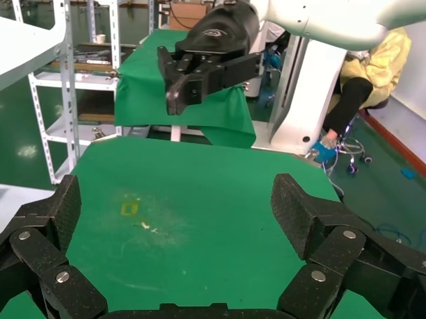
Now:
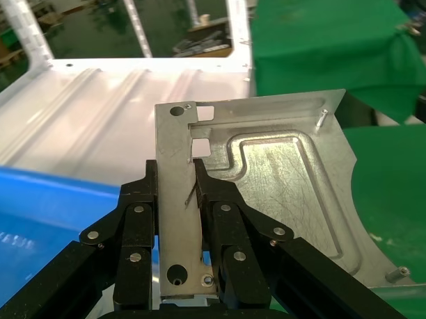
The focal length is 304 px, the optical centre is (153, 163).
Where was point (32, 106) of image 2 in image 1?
out of view
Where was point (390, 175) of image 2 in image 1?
[159, 176]
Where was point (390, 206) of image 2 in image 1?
[148, 199]
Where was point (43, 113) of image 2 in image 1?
out of view
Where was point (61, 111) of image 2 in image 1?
out of view
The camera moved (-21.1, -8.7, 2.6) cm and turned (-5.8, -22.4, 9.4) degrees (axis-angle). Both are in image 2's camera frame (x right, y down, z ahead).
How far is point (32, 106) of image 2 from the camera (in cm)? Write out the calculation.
In image 1: out of view, so can't triangulate
Estimated depth ≈ 68.6 cm
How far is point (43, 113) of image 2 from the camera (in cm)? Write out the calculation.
In image 1: out of view, so can't triangulate
Estimated depth ≈ 65.5 cm
